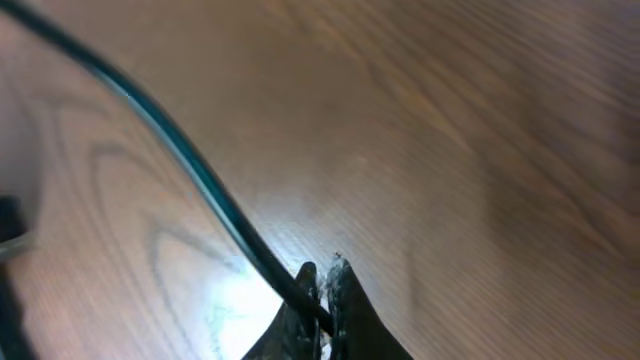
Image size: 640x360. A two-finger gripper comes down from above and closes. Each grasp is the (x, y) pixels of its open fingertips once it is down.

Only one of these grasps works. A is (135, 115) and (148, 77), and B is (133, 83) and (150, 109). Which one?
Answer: A

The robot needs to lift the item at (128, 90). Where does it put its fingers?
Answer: [[135, 111], [154, 87]]

